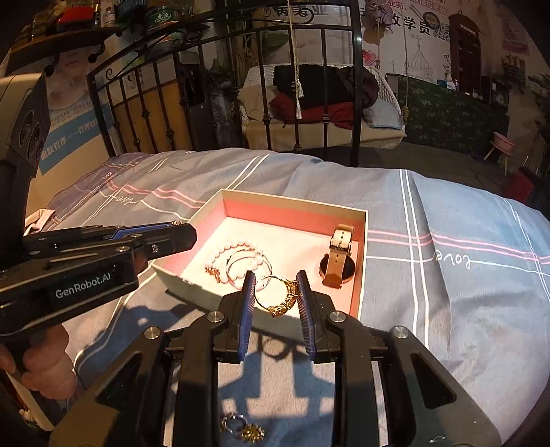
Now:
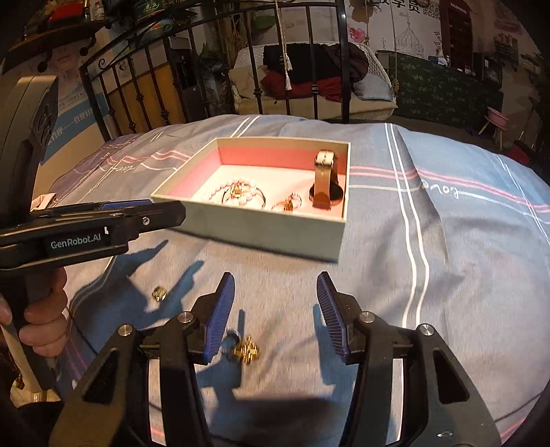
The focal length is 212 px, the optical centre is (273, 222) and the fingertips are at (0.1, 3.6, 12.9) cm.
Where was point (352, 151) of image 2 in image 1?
[369, 219]
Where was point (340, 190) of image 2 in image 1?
[352, 265]
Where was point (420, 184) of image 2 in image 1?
[433, 255]
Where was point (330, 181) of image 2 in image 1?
[344, 262]
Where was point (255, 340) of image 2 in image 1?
[260, 425]
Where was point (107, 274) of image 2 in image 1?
[111, 329]
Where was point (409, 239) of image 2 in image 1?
[416, 326]
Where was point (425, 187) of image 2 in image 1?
[438, 259]
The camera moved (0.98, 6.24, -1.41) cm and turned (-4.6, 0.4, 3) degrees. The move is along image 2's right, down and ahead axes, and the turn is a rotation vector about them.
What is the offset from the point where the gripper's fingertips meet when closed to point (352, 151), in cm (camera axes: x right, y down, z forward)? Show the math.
Same point in image 1: (369, 219)
Lens distortion: too large to triangulate
Depth ≈ 31.0 cm
Right of the camera ≈ 12.6 cm
Down from the camera ≈ -11.3 cm
Offset = (right, down, depth) - fingertips = (12.6, -11.3, 31.0) - (0.1, 3.6, 12.9) = (12.5, -14.9, 18.1) cm
If I closed now, would that point be between the fingertips? no
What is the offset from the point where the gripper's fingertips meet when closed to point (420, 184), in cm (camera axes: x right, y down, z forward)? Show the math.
Same point in image 1: (433, 255)
Lens distortion: too large to triangulate
Depth ≈ 22.4 cm
Right of the camera ≈ 18.9 cm
Down from the camera ≈ -4.9 cm
Offset = (right, down, depth) - fingertips = (18.9, -4.9, 22.4) - (0.1, 3.6, 12.9) = (18.8, -8.5, 9.5) cm
If I closed now, would that point be between the fingertips? no
